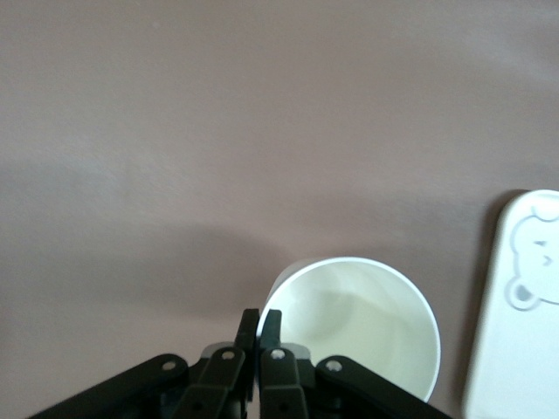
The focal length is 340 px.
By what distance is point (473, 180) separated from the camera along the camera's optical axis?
283mm

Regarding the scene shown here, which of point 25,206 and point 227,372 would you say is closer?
point 227,372

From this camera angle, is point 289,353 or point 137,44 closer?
point 289,353

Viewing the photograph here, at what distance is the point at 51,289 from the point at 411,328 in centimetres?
27.3

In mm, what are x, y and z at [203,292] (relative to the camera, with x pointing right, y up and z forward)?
(-64, -65, 278)

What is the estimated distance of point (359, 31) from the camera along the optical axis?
0.272 metres

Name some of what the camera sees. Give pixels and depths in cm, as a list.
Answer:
- tray (525, 305): 28.7 cm

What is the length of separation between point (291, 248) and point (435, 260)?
123mm

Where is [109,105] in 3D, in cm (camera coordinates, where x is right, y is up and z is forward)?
(-13.7, 8.6, 26.6)

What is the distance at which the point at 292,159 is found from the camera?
0.903ft

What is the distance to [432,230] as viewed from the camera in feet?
0.931

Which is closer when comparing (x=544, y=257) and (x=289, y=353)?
(x=289, y=353)

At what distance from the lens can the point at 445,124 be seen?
279mm

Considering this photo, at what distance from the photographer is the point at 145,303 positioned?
0.277m

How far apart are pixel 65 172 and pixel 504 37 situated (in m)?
0.374

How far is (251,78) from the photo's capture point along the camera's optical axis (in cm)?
27.0

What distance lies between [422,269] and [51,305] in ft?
1.009

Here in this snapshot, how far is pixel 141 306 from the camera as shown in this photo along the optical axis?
0.277 m
